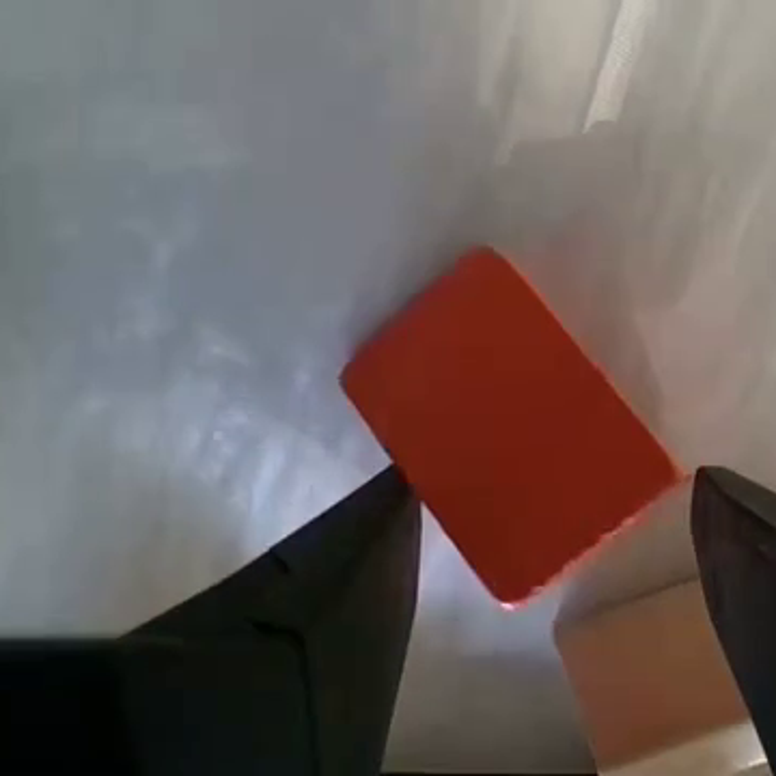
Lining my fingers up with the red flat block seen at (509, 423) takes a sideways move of 0.8 cm to the left.
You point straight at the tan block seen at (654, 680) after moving 1.9 cm to the right and 3.7 cm down.
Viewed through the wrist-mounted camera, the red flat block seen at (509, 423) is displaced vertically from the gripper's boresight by 1.8 cm up.
